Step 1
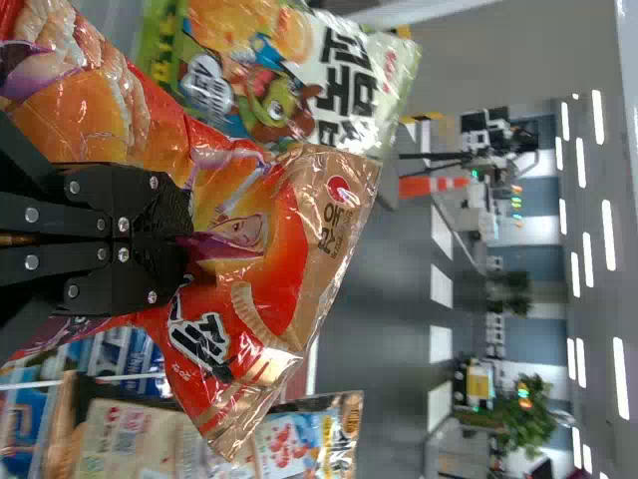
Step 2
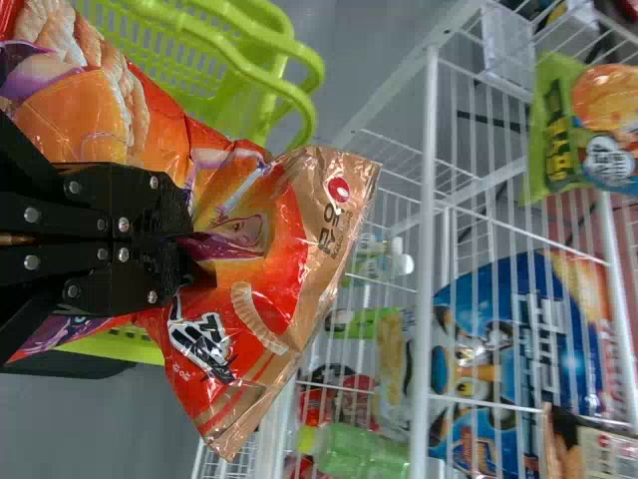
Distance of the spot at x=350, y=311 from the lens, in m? 0.794
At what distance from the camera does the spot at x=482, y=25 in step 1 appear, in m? 0.378
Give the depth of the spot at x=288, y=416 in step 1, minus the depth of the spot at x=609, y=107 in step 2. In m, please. -0.081
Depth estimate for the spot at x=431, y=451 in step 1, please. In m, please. 4.969
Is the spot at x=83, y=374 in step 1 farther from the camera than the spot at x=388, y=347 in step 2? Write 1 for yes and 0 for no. 0
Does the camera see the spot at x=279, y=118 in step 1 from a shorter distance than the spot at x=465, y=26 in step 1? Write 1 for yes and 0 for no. 1
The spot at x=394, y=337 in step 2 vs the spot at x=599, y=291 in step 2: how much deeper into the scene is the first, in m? 0.132
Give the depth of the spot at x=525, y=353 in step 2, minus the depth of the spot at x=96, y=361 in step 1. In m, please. 0.080
